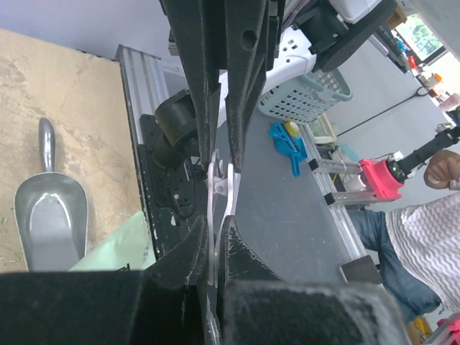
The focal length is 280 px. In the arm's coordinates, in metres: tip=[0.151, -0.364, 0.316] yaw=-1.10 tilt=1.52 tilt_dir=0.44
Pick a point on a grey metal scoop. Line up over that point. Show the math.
Grey metal scoop: pixel (50, 200)
Spot straight below the gripper: (99, 323)
Error right in the image ≈ -0.106 m
Error up in the image ≈ 0.139 m
Image right, in the arm's axes = (cos(yaw), sin(yaw)) = (cos(-1.10), sin(-1.10)) = (0.454, -0.891)
Image up, in the arm's axes = (-sin(yaw), cos(yaw)) = (0.891, 0.454)
Move = error right · image right + error up · image up = -0.106 · (0.454, -0.891) + 0.139 · (0.891, 0.454) = (0.076, 0.158) m
New position = tip + move = (0.151, -0.364) + (0.076, 0.158) = (0.227, -0.206) m
Length of the move = √(0.076² + 0.158²) = 0.175 m
Already lined up (within 0.02 m)? 0.175 ≥ 0.02, so no
